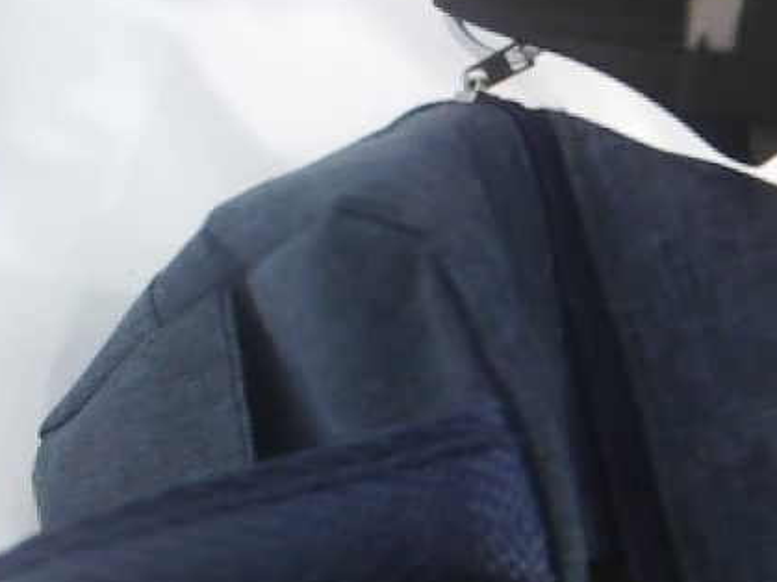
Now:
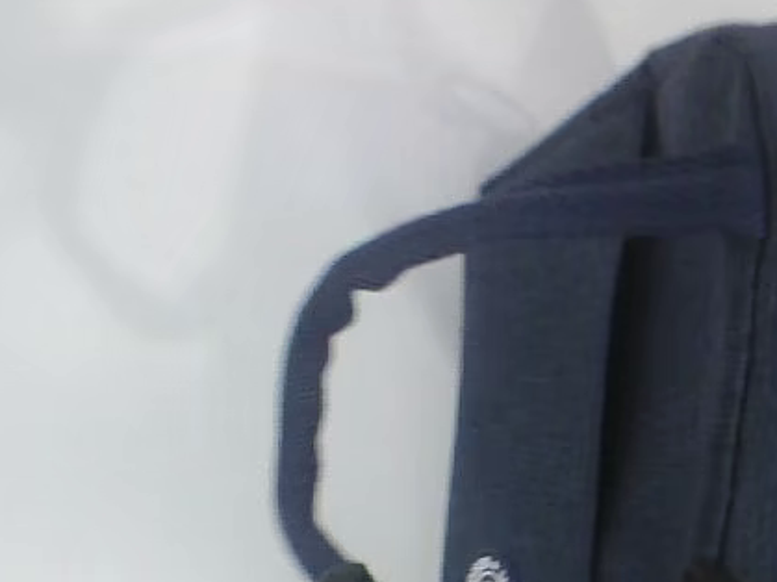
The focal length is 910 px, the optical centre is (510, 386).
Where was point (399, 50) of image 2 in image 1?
out of view
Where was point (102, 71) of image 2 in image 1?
out of view
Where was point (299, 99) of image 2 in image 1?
out of view
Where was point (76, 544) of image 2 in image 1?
out of view
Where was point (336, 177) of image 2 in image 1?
out of view
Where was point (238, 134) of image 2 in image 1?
out of view
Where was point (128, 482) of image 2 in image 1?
out of view
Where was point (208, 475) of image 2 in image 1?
out of view
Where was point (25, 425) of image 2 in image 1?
out of view
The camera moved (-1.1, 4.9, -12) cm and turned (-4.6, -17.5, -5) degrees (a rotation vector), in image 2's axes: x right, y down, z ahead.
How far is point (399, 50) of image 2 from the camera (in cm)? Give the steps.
In image 1: out of view, so can't triangulate
Estimated depth ≈ 37.3 cm
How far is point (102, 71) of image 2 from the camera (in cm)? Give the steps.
In image 1: out of view, so can't triangulate
Estimated depth ≈ 35.3 cm
